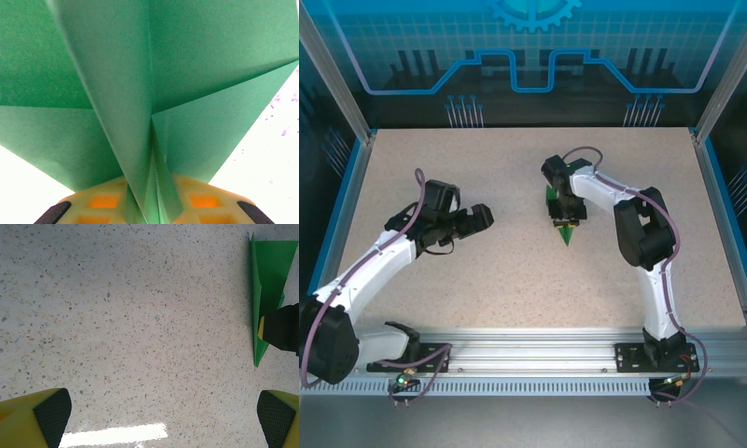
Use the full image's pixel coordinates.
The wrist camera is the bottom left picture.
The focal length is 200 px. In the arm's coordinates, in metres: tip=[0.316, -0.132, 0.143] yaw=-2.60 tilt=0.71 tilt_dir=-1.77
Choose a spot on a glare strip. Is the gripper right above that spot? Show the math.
Glare strip: pixel (113, 435)
Where the gripper would land: (101, 362)
Error right in the image ≈ 0.015 m
Error up in the image ≈ -0.082 m
Image right, in the arm's axes = (cos(yaw), sin(yaw)) = (cos(-2.60), sin(-2.60)) = (-0.857, -0.516)
Image up, in the arm's axes = (-sin(yaw), cos(yaw)) = (0.516, -0.857)
Move = error right · image right + error up · image up = 0.015 · (-0.857, -0.516) + (-0.082) · (0.516, -0.857) = (-0.055, 0.063) m
Target = tip + move = (0.316, -0.132) + (-0.055, 0.063) = (0.261, -0.069) m
Distance to move = √((-0.055)² + 0.063²) = 0.084 m
Lined up (within 0.02 m)? 0.084 ≥ 0.02, so no
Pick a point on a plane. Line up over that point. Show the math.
Plane: pixel (269, 282)
Where the gripper would land: (101, 362)
Error right in the image ≈ 0.257 m
Error up in the image ≈ 0.114 m
Image right, in the arm's axes = (cos(yaw), sin(yaw)) = (cos(-2.60), sin(-2.60)) = (-0.857, -0.516)
Image up, in the arm's axes = (-sin(yaw), cos(yaw)) = (0.516, -0.857)
Move = error right · image right + error up · image up = 0.257 · (-0.857, -0.516) + 0.114 · (0.516, -0.857) = (-0.161, -0.230) m
Target = tip + move = (0.316, -0.132) + (-0.161, -0.230) = (0.155, -0.362) m
Distance to move = √((-0.161)² + (-0.230)²) = 0.281 m
Lined up before the move (within 0.02 m)? 0.281 ≥ 0.02, so no
